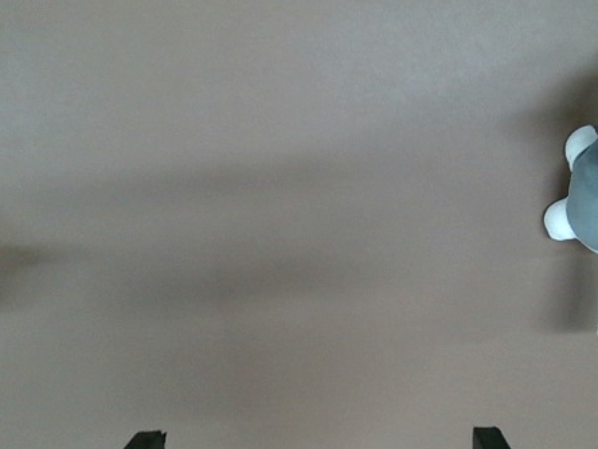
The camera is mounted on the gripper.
Along the viewing direction, how far away is point (559, 155)?
48.3 centimeters
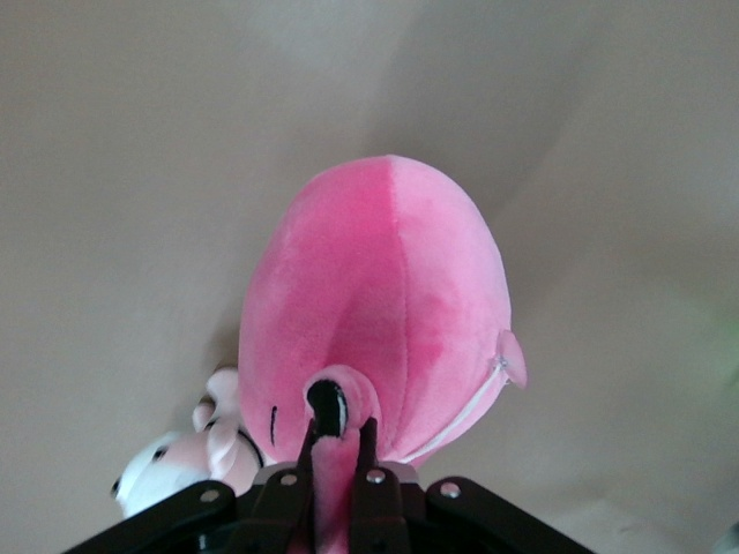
Along the viewing direction, how far away is point (330, 240)?
17.0 centimeters
